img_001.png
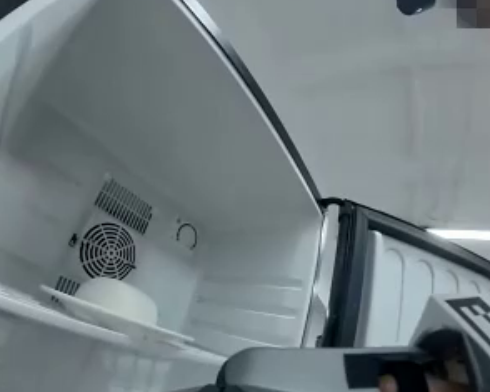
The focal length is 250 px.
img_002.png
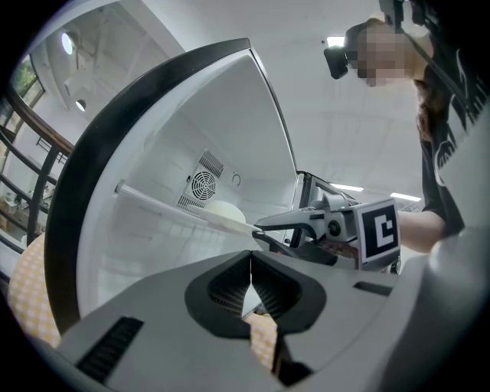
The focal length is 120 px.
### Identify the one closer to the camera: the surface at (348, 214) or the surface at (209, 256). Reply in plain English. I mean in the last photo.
The surface at (348, 214), by the look of it.

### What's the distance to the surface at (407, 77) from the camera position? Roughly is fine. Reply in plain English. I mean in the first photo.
Estimated at 8 ft.

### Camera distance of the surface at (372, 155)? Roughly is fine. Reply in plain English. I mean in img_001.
Roughly 10 ft.

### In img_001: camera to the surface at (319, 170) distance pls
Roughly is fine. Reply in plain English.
About 12 ft.

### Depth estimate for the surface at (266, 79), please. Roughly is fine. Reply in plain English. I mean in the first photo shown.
9 ft, roughly.

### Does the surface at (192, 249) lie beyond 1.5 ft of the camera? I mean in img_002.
No.

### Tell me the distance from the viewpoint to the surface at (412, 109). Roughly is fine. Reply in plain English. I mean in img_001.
Around 9 ft.

